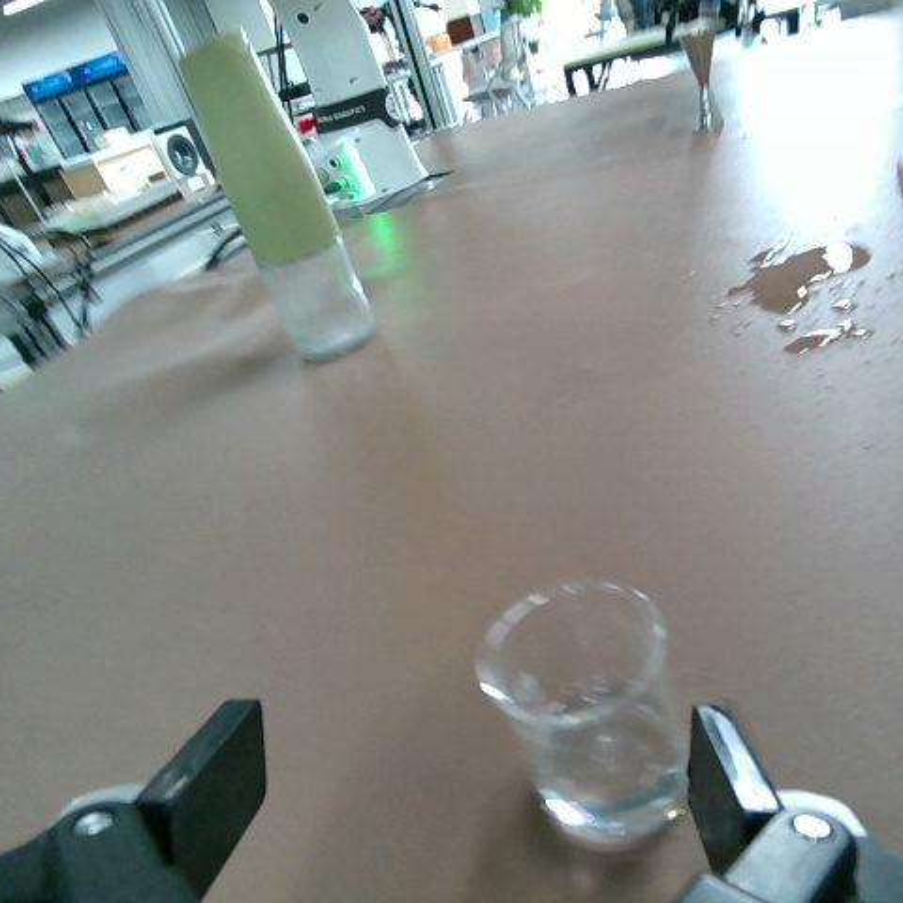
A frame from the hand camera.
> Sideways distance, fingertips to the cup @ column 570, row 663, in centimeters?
The left/right displacement of the cup @ column 570, row 663 relative to the tool tip is 2.5 centimetres right.
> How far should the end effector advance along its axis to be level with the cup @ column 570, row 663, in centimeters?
The fingertips would come level with the cup @ column 570, row 663 after a forward move of 7.9 centimetres.
